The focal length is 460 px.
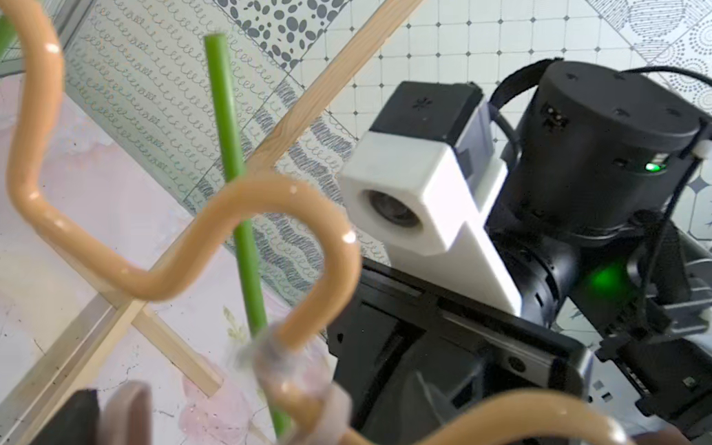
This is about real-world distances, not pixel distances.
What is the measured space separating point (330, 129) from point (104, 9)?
1.405 feet

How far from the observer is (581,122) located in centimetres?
21.5

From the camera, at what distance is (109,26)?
686 millimetres

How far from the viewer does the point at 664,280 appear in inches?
10.65

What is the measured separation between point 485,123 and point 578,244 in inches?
4.14

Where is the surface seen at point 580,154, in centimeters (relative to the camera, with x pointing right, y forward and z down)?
(9.1, 21.9, -2.9)

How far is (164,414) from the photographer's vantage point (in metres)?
0.489

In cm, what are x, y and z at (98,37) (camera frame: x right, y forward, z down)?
(-44.0, 69.3, -29.6)

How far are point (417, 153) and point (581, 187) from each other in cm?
11.0

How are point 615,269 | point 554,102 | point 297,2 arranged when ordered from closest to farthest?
point 554,102 → point 615,269 → point 297,2

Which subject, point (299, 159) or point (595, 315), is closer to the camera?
point (595, 315)

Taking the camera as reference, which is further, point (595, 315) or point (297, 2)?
point (297, 2)

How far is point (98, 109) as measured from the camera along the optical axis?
74.6 cm

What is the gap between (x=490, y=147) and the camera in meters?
0.168

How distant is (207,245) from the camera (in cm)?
7.8

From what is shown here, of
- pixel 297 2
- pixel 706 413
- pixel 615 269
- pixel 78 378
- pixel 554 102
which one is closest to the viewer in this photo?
pixel 554 102

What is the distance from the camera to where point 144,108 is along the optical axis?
2.442ft

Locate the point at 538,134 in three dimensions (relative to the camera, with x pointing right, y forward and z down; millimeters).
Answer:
(79, 229, -39)

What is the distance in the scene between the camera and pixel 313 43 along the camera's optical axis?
2.280ft

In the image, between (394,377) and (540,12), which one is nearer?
(394,377)

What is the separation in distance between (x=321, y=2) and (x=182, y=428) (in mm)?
560

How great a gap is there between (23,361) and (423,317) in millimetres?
394

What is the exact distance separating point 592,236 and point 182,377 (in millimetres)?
455
